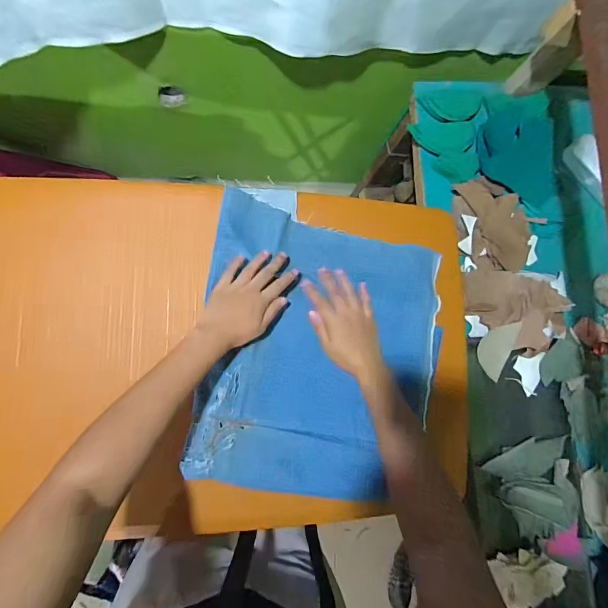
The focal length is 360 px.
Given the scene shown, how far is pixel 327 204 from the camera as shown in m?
0.567

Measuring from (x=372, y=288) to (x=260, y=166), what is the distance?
77.3cm

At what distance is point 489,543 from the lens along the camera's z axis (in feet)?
2.058

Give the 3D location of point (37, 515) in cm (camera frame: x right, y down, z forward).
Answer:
(-18.7, 14.8, 25.1)

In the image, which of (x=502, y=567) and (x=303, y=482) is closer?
(x=303, y=482)

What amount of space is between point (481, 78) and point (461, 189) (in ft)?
1.060

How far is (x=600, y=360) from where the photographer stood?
72.7 cm

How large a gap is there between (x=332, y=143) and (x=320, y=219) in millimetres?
677

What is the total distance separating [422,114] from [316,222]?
365 millimetres

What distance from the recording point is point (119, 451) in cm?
30.9

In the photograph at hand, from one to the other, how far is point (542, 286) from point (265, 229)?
527 millimetres

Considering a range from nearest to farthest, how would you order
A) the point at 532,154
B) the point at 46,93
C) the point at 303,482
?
1. the point at 303,482
2. the point at 532,154
3. the point at 46,93

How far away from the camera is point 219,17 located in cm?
63.5

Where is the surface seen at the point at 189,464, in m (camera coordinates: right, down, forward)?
(-0.143, 0.201, 0.451)

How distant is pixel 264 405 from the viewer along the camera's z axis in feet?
1.616

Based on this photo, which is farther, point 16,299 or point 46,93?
point 46,93

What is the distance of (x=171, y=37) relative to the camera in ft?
2.316

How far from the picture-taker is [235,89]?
0.871m

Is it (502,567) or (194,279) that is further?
(502,567)

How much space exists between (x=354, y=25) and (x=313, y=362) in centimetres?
57.2

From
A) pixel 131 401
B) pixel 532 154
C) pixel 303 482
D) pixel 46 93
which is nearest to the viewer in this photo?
pixel 131 401

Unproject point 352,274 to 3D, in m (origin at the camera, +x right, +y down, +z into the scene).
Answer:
(0.074, -0.045, 0.556)

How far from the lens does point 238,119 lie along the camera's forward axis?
3.160 ft
